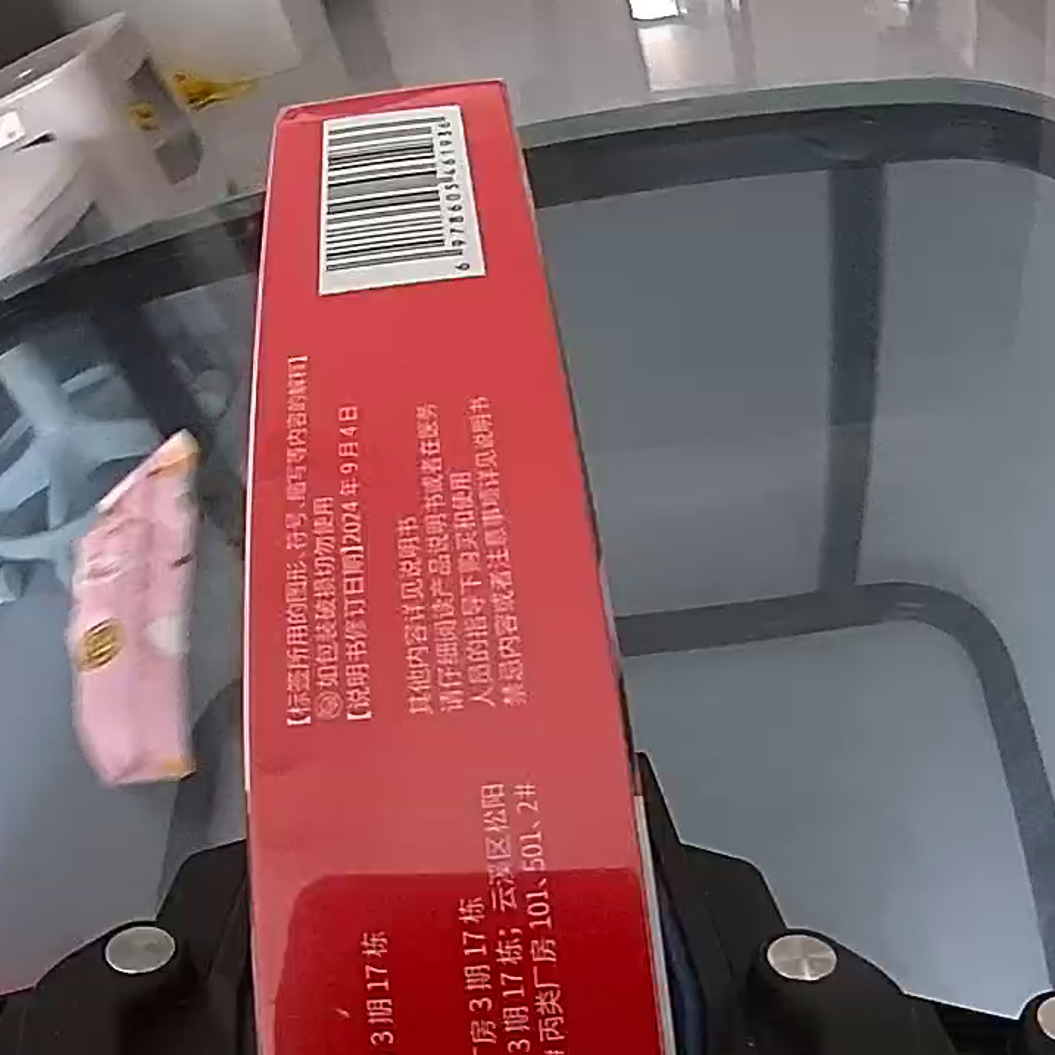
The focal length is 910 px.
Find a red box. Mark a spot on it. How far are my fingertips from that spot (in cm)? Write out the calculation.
Where the fingertips would meet: pixel (474, 825), depth ≈ 12.9 cm
Red box: pixel (431, 605), depth ≈ 8.9 cm
Forward = object depth - fingertip depth = 8.9 - 12.9 = -4.0 cm
Right of the fingertips ≈ -0.5 cm
Down from the fingertips ≈ -3.4 cm
Distance = √(forward² + right² + down²) = √((-4.0)² + (-0.5)² + (-3.4)²) = 5.3 cm
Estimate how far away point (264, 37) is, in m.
1.974
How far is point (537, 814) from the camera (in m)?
0.079
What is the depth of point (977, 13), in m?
1.680
